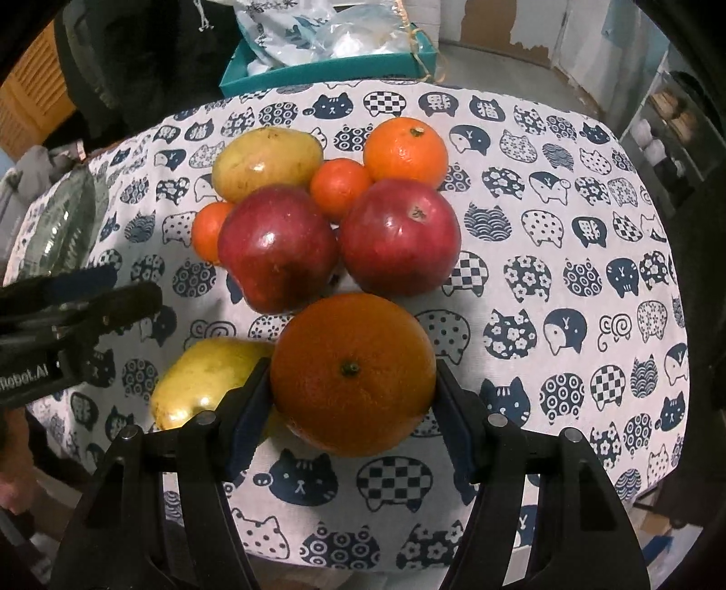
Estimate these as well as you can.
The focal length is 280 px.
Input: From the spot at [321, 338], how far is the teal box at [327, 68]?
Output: 41.8 cm
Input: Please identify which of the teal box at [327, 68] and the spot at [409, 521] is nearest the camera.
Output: The spot at [409, 521]
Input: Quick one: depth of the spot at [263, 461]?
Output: 13.7 cm
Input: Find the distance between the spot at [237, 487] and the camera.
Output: 12.5 cm
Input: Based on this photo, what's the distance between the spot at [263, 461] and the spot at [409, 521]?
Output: 9.0 cm
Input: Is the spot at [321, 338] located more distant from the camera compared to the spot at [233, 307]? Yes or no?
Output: No
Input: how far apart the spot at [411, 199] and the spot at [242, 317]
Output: 13.3 cm
